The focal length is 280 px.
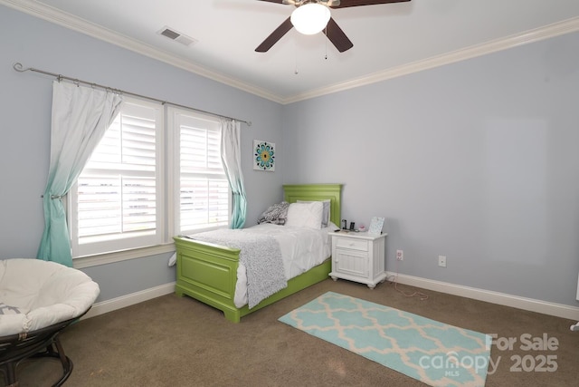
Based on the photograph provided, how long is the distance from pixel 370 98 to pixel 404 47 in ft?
2.68

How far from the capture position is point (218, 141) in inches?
141

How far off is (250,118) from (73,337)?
3069mm

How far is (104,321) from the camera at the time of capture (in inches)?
96.3

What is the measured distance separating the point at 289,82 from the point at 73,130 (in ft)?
8.35

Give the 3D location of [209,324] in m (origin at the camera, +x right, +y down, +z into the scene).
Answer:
(-0.69, 1.13, 2.42)

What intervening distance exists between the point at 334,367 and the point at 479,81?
3.04 m

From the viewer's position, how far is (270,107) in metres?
4.36

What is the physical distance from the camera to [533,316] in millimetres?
2525

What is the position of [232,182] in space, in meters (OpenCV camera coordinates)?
(-0.74, -0.14, 3.67)

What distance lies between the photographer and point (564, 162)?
98.7 inches

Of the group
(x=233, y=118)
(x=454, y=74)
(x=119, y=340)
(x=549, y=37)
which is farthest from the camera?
(x=233, y=118)

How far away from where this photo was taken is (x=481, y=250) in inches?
114

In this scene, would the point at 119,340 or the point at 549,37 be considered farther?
the point at 549,37

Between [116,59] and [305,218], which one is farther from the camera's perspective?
[305,218]

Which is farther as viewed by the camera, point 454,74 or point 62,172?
point 454,74

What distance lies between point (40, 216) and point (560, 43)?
475 centimetres

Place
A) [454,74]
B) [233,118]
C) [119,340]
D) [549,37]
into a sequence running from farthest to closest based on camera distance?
[233,118] → [454,74] → [549,37] → [119,340]

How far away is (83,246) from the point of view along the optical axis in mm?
2482

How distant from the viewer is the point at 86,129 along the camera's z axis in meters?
2.46

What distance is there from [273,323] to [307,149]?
2612 mm

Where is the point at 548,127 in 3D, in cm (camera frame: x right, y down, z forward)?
(238, -61, 257)

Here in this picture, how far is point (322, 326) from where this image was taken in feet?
7.73
